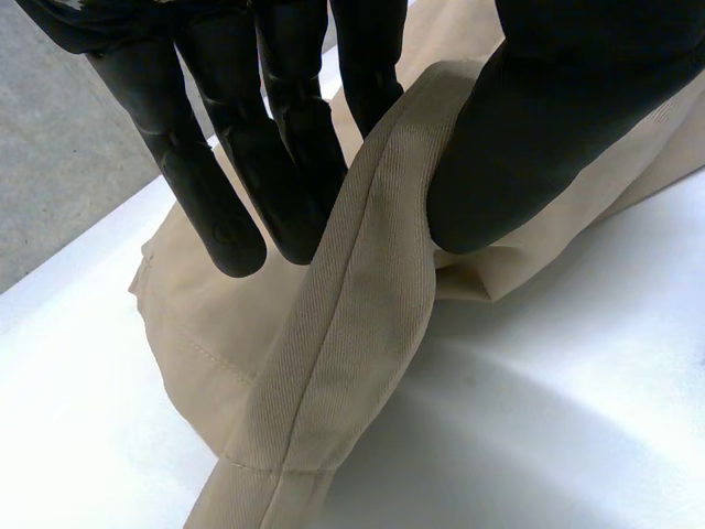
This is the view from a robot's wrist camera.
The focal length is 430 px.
Can you tell me whether the spot at (35, 498) or the spot at (604, 471) is closer to the camera?
=> Between the spot at (35, 498) and the spot at (604, 471), the one closer to the camera is the spot at (604, 471).
Can you tell me whether the spot at (38, 308) or the spot at (584, 464) is closer to the camera?
=> Between the spot at (38, 308) and the spot at (584, 464), the one closer to the camera is the spot at (584, 464).
Can you tell me whether the spot at (116, 453) or the spot at (50, 230) is closer to the camera?
=> Between the spot at (116, 453) and the spot at (50, 230), the one closer to the camera is the spot at (116, 453).
